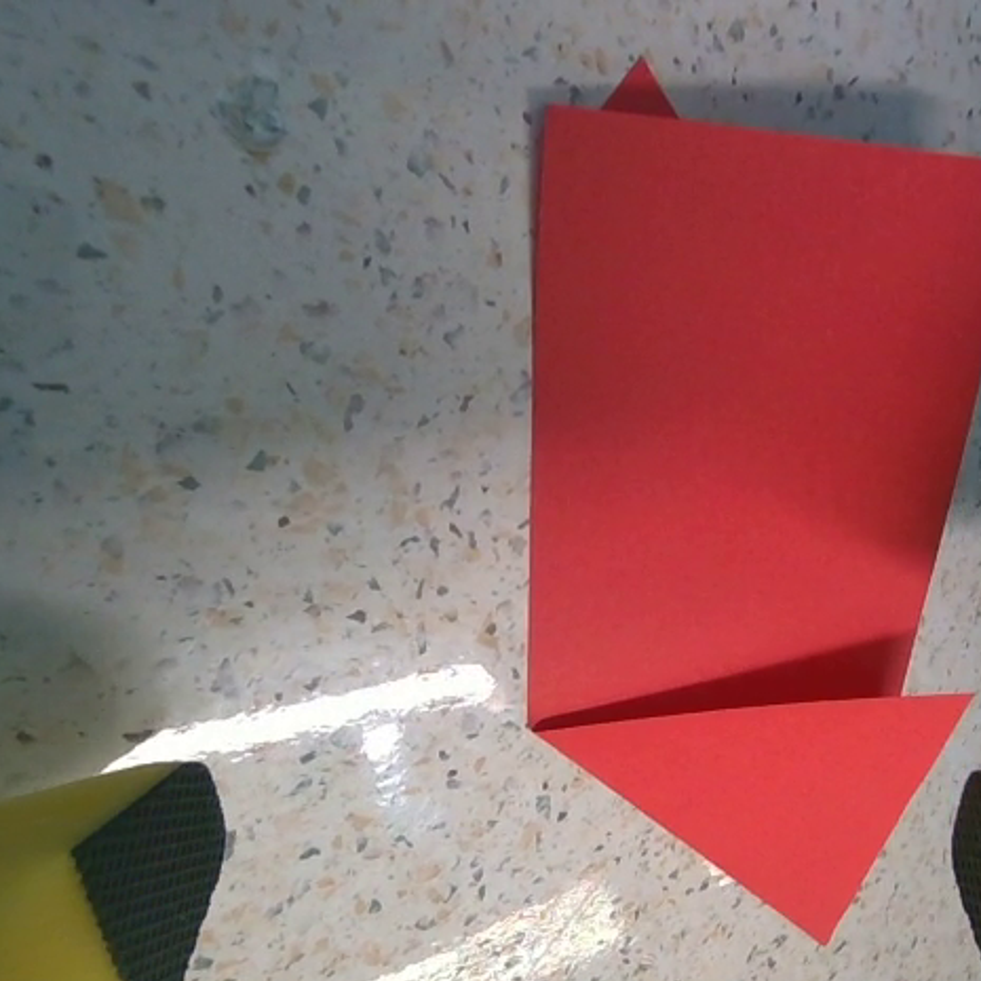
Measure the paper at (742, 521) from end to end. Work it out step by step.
True size ≈ 14.6 cm
Edges: (704, 856), (788, 135)
Size in pixels = √((788 - 704)² + (856 - 135)²) = 726 px
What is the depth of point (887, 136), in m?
0.165
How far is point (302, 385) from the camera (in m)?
0.105
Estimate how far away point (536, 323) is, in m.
0.124
